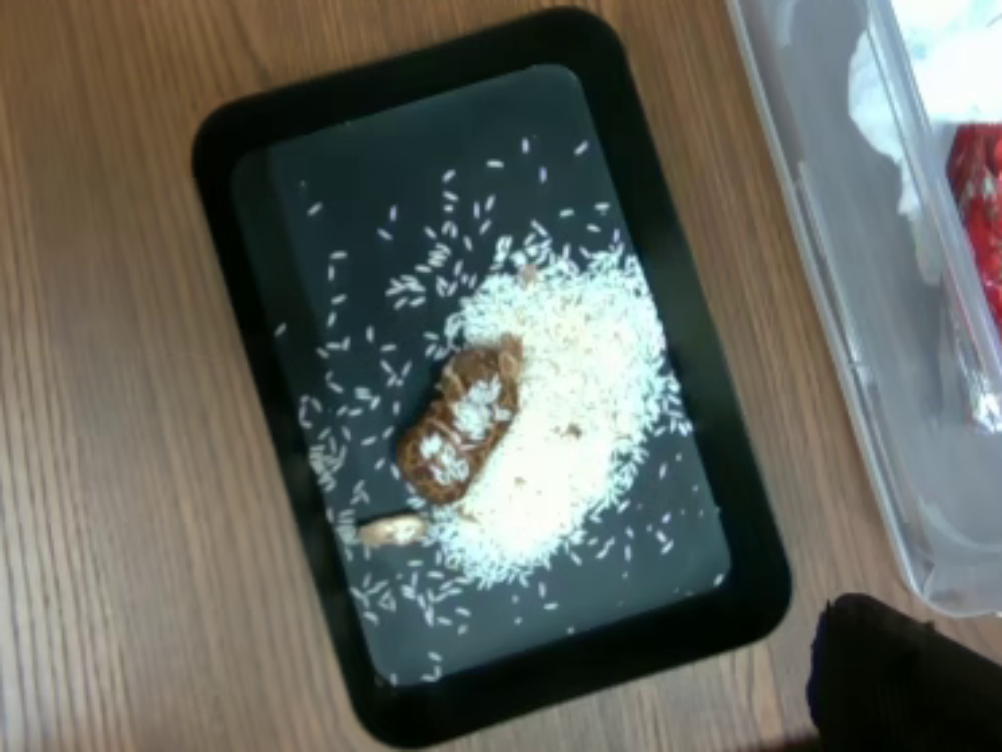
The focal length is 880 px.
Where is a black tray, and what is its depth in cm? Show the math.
Location: (338, 146)
Edge pixels: (395, 60), (586, 692)
Size in the image = sqrt((586 - 395)**2 + (692 - 60)**2) = 660 px
Actual size ~ 28.7 cm
Depth = focal length * actual size / size in the image = 880 * 28.7 / 660 = 38.3 cm
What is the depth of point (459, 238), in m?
0.395
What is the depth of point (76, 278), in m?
0.393
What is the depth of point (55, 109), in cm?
39.7
